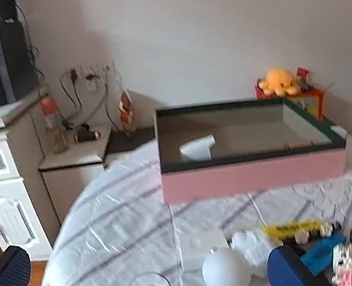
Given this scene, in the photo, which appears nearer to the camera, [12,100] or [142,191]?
[142,191]

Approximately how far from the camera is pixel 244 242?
24.5 cm

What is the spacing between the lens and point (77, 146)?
1.30 metres

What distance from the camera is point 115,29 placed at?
1.34 metres

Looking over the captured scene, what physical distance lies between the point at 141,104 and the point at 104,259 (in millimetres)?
1261

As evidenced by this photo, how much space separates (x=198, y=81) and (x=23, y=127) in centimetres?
89.3

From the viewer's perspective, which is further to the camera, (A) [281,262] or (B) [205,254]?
(B) [205,254]

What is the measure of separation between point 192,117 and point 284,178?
9.95 inches

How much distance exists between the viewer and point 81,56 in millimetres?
1371

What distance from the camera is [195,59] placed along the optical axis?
4.727ft

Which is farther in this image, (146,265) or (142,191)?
(142,191)

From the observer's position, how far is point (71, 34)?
1.32 m

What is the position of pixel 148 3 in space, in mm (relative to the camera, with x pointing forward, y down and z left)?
(1310, -698, 123)

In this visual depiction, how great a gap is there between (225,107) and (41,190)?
948 millimetres

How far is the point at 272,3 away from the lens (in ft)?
4.45

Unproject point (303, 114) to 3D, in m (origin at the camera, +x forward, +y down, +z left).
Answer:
(0.506, -0.057, -0.242)

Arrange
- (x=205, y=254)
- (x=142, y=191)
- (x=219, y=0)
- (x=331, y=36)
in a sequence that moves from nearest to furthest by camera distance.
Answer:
(x=205, y=254), (x=142, y=191), (x=219, y=0), (x=331, y=36)

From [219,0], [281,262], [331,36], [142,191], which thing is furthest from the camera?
[331,36]

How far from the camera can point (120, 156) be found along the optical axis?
1.25 metres

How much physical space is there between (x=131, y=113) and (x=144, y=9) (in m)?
0.54

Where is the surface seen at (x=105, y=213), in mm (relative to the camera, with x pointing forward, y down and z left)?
(369, 94, 93)

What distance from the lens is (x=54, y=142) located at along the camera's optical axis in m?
1.25

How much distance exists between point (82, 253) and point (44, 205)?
1.01 meters
